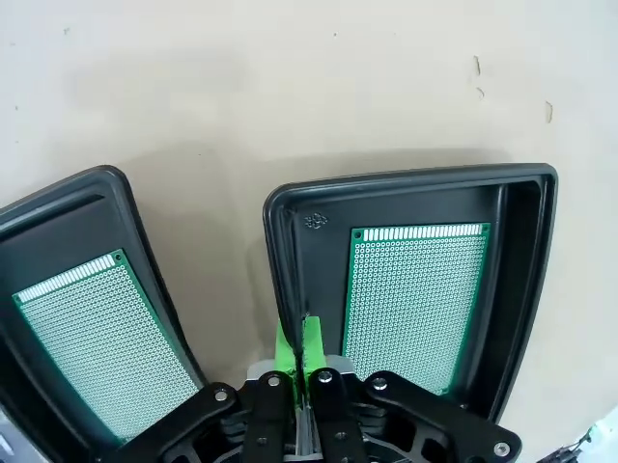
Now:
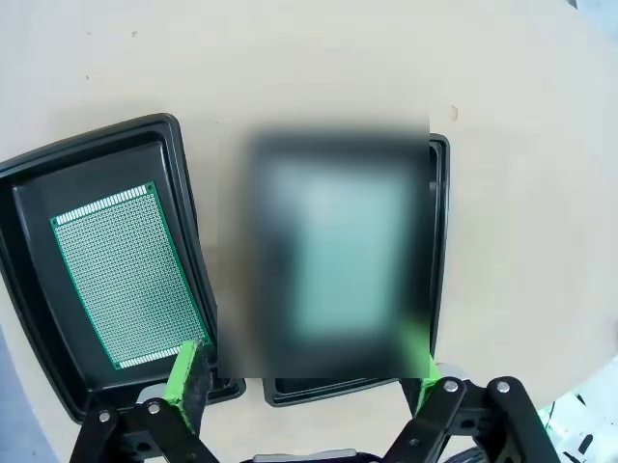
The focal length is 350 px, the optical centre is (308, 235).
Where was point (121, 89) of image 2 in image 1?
[62, 122]
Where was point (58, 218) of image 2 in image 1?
[21, 294]
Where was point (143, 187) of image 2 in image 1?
[110, 257]
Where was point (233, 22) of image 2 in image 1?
out of view
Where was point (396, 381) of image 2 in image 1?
hidden
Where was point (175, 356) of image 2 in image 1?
hidden
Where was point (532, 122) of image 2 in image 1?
out of view
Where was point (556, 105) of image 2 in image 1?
out of view
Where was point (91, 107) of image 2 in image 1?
[31, 152]
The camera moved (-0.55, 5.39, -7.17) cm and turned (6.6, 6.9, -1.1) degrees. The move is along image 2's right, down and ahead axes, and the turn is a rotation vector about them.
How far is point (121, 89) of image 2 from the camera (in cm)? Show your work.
Same point in image 1: (62, 122)
Lens distortion: too large to triangulate
Depth by eye: about 18.7 cm
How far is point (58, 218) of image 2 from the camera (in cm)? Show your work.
Same point in image 1: (21, 294)
Lens distortion: too large to triangulate
Depth by eye: about 19.0 cm
